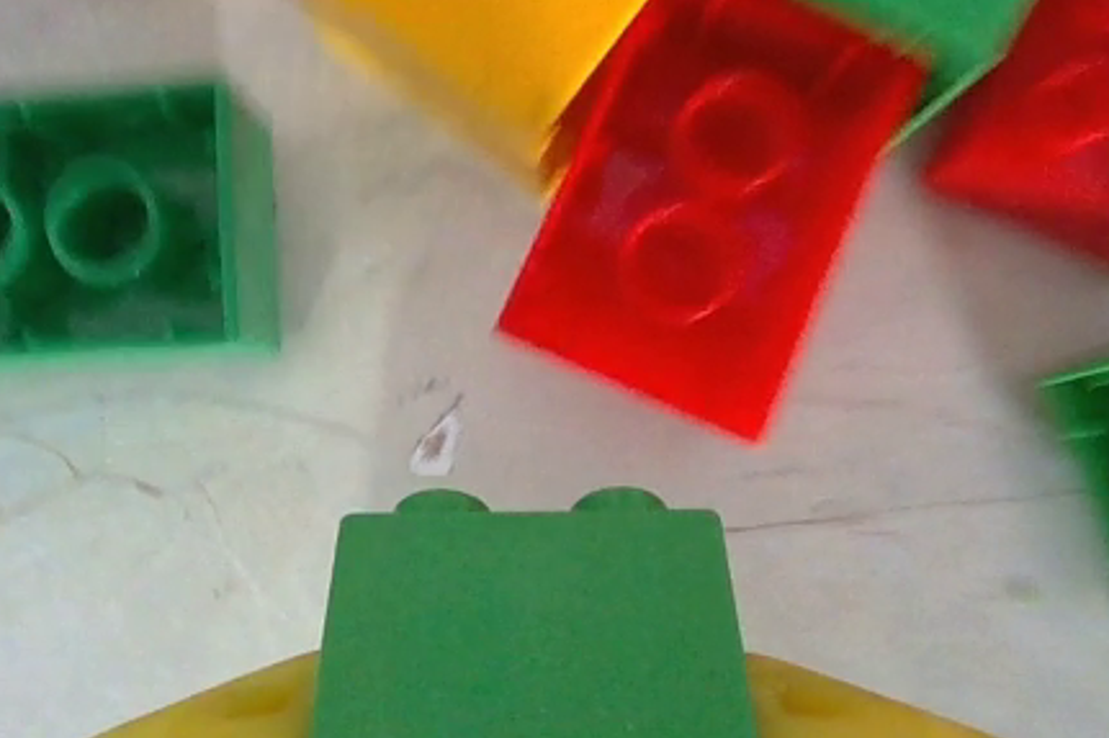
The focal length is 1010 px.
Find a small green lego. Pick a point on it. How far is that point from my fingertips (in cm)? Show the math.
Where the fingertips would meet: at (534, 717), depth ≈ 9.3 cm
Small green lego: at (536, 680), depth ≈ 6.9 cm
Ahead = object depth - fingertip depth = 6.9 - 9.3 = -2.4 cm
Right of the fingertips ≈ 0.0 cm
Down from the fingertips ≈ -1.2 cm
Distance = sqrt(ahead^2 + right^2 + down^2) = sqrt((-2.4)^2 + 0.0^2 + (-1.2)^2) = 2.7 cm
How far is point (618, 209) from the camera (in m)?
0.114
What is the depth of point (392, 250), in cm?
13.7
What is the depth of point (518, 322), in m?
0.111
